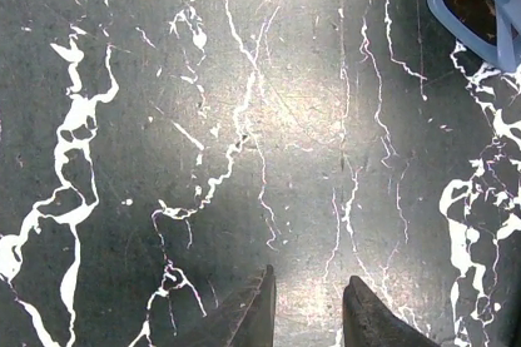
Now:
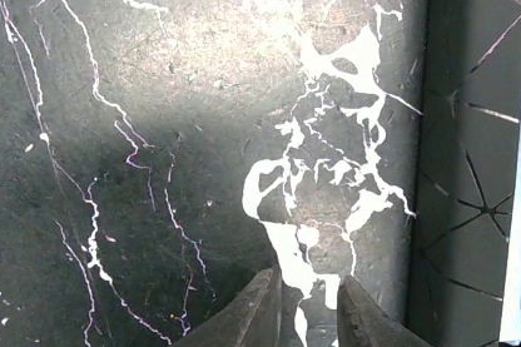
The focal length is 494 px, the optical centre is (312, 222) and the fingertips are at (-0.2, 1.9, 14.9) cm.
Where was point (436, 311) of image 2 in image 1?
out of view
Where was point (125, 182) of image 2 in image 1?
[377, 173]
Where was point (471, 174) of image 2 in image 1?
out of view
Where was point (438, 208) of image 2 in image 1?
out of view
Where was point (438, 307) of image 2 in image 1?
out of view
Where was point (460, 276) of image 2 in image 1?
out of view
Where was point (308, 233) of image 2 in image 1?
[473, 233]
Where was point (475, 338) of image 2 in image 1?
out of view
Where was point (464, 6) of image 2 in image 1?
out of view
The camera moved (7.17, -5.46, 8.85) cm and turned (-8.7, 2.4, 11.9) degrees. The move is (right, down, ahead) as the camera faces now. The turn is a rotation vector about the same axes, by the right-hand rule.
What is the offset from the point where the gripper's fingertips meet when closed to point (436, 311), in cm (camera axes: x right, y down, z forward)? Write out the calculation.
Match in image 1: out of view, so can't triangulate
Depth by eye ≈ 16.9 cm
Right of the camera = (x - centre x) · depth / focal length = (436 - 312) · 16.9 / 494 = 4.2 cm
Down from the camera = (y - centre y) · depth / focal length = (311 - 222) · 16.9 / 494 = 3.0 cm
From the fingertips = (right, down, depth) - fingertips = (4.2, 3.0, 16.9) - (-0.2, 1.9, 14.9) = (4.4, 1.1, 2.0) cm
Would closing now pinch that exact spot? no
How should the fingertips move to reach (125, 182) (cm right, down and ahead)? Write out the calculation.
Match in image 1: (377, 173)
Lens distortion: small
Without the rotation = (377, 173) rotated by (8.7, -2.4, -11.9) degrees = (338, 86)
Disparity in x = 338 - 125 = 213 px
Pixels from centre = 338 - 312 = 26 px
Depth = (focal length · move right - pixels from centre · move ahead) / disparity = (494 · 7.17 - 26 · 8.85) / 213 = (3541.98 - 230.1) / 213 = 3311.88 / 213 = 15.5 cm
Right of the camera = (x - centre x) · depth / focal length = (125 - 312) · 15.5 / 494 = -5.9 cm
Down from the camera = (y - centre y) · depth / focal length = (182 - 222) · 15.5 / 494 = -1.3 cm
From the fingertips = (right, down, depth) - fingertips = (-5.9, -1.3, 15.5) - (-0.2, 1.9, 14.9) = (-5.7, -3.2, 0.6) cm
Would closing now pinch that exact spot? no
